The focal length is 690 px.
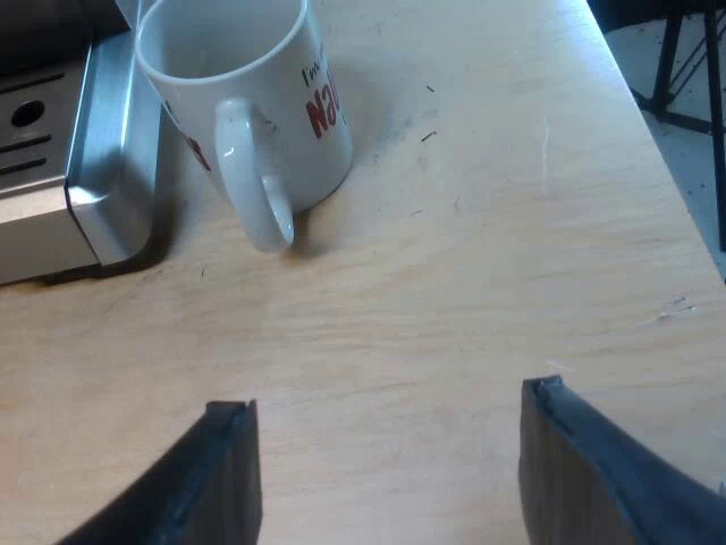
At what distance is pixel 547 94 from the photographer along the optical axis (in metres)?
0.38

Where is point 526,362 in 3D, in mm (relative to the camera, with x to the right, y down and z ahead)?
(66, 33, 299)

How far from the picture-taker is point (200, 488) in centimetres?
9.2

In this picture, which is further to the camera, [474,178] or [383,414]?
[474,178]

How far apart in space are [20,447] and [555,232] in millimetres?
270

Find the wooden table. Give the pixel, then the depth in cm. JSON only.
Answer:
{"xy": [477, 284], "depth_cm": 32.5}

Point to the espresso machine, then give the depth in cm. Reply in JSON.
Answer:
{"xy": [68, 148], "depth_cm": 34.5}

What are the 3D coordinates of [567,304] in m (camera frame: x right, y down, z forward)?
(0.087, 0.009, 0.310)

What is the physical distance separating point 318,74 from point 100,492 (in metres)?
0.21

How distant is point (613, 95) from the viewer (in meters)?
0.37

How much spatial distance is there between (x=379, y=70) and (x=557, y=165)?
5.15 inches

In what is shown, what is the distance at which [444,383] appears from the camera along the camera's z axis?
0.30 m

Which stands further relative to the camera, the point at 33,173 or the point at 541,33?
the point at 541,33

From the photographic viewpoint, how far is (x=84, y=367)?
0.34 metres

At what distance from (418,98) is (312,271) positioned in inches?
5.03

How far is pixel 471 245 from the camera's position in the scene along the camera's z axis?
0.34 m

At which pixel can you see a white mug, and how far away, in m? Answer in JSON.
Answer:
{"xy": [244, 102], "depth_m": 0.301}

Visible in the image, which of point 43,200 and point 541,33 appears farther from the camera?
point 541,33

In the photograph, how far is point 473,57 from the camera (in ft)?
1.35

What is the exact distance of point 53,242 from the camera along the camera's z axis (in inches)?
13.44
